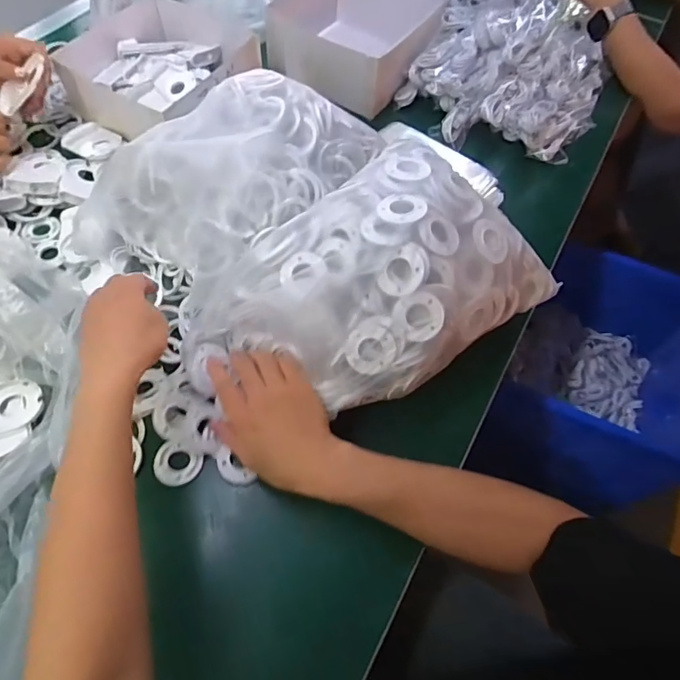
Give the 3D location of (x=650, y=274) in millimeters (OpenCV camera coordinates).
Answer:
(587, -124, 892)

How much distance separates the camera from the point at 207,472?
1.495 ft

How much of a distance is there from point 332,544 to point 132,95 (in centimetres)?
59.3

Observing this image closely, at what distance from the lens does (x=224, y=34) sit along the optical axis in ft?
2.433

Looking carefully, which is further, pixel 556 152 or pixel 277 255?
pixel 556 152

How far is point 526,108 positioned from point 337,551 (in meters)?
0.658

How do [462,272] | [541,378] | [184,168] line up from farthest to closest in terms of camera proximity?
[541,378]
[184,168]
[462,272]

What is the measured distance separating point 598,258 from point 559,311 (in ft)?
0.475

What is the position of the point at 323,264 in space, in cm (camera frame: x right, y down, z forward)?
(-1.5, -6.9, 42.9)

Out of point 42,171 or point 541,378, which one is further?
point 541,378

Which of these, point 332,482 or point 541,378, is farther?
point 541,378

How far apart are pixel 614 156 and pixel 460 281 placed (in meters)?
0.780

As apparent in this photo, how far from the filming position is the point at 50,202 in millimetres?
596

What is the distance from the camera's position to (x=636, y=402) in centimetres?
101.0

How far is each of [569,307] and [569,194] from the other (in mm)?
470

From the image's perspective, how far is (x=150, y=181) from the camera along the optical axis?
1.703ft

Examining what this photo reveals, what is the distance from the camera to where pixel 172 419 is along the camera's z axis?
0.468 meters

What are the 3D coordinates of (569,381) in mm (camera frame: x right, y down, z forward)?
(480, 86, 986)

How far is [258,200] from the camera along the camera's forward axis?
51.5 centimetres

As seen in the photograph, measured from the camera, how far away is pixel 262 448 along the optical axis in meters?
0.403

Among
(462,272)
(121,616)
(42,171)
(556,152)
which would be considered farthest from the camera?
(556,152)

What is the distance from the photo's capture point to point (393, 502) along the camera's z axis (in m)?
0.385

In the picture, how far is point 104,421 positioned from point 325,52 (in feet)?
2.059
